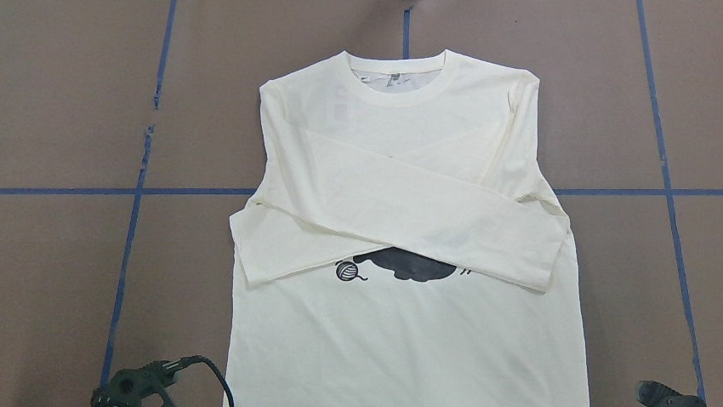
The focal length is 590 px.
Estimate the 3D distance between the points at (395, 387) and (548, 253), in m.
0.29
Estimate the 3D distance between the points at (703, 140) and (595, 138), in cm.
17.0
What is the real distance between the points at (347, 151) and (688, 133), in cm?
53.8
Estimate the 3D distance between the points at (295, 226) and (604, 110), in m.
0.52
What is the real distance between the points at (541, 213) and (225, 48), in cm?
58.5
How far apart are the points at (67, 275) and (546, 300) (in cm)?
68.2
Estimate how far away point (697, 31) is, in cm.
101.9
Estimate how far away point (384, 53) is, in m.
0.99
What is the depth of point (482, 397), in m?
0.79
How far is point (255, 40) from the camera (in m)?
0.99
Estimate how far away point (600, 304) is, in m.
0.84
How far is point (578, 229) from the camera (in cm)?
88.0
